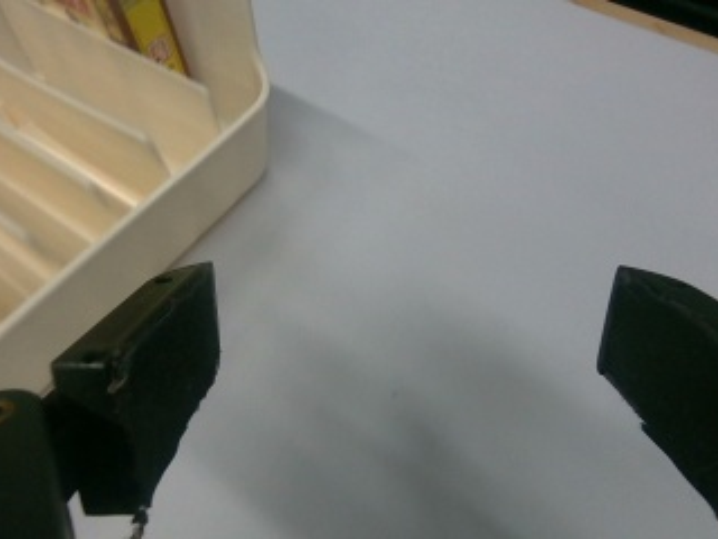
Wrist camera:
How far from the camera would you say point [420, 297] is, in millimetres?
Close to 214 mm.
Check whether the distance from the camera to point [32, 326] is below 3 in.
no
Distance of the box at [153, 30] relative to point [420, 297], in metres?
The distance is about 0.160 m.
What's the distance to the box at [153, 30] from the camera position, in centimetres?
Its depth is about 20.3 cm.
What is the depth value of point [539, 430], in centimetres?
Approximately 18.6 cm.
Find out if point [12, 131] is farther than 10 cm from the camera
yes
